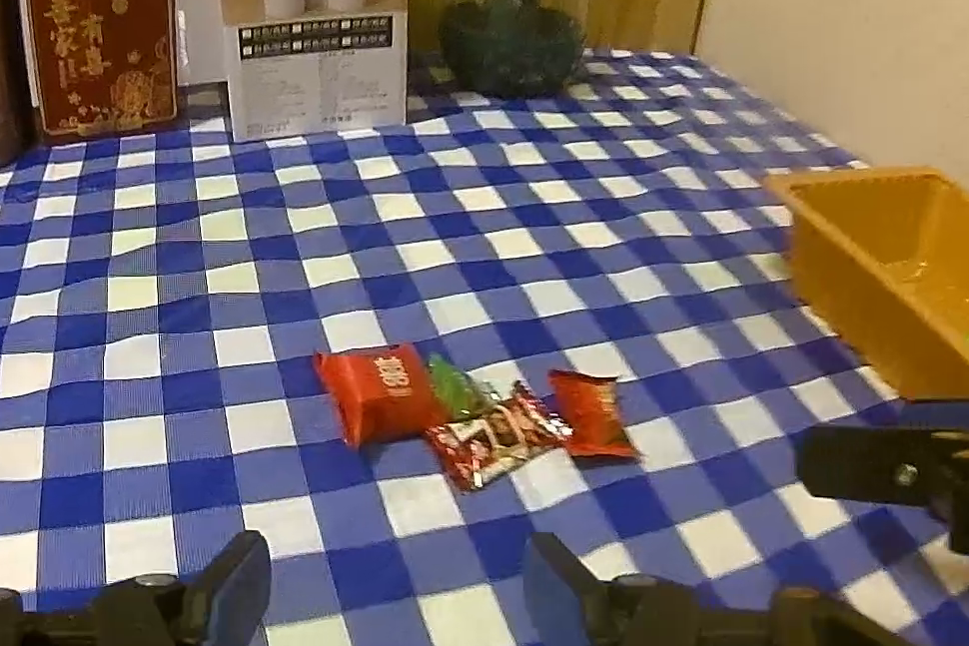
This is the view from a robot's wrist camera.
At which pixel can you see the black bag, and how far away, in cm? I don't see a black bag.
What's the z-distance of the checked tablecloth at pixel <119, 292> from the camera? Close to 38.6cm.
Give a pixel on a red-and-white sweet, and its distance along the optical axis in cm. <500, 437>, 31.1cm
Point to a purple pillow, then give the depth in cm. I can't see the purple pillow here.
